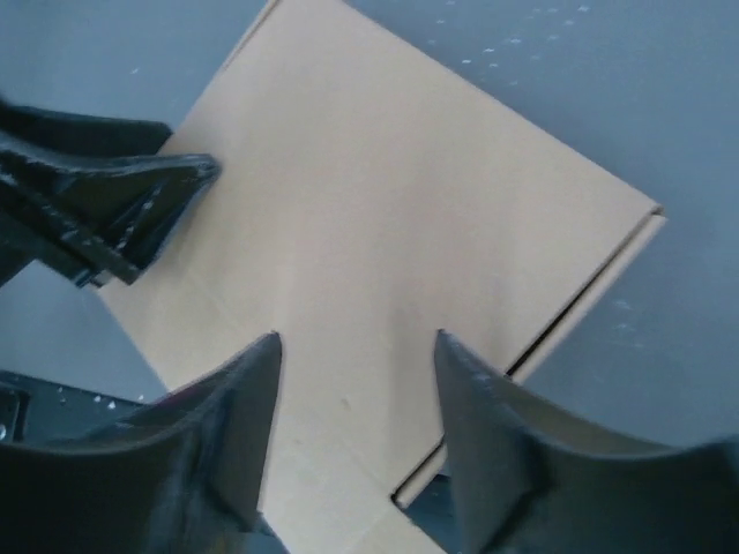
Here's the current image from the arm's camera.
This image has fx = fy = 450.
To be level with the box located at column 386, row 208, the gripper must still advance 103 mm.
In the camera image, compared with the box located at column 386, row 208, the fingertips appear lower.
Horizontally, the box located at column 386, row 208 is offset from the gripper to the right.
